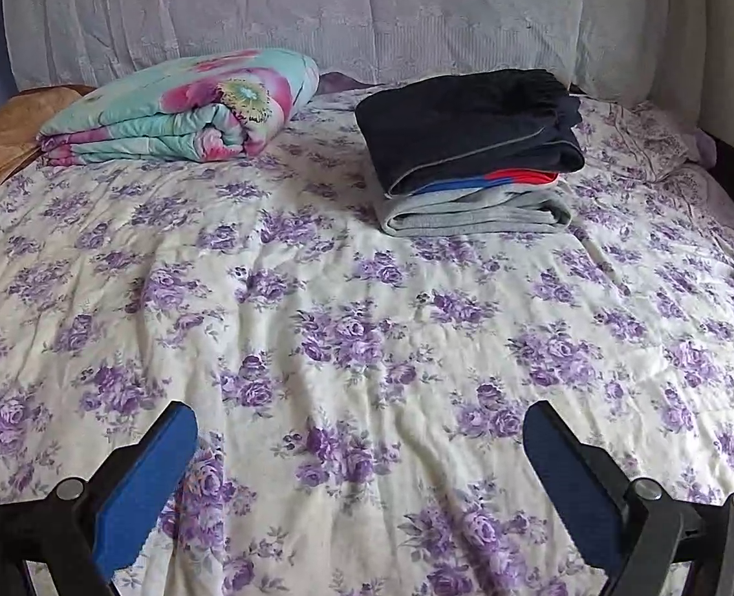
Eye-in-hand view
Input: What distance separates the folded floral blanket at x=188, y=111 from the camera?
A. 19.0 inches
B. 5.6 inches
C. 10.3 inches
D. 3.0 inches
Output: A
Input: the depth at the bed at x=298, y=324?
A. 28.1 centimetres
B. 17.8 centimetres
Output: A
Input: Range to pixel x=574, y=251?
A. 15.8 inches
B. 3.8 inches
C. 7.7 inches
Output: A
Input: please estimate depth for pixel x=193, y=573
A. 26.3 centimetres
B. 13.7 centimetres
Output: B
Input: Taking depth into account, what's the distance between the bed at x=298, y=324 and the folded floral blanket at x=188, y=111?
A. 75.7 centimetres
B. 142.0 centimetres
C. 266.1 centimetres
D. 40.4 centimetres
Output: D
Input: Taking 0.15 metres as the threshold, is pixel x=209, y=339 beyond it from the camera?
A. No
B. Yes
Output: B
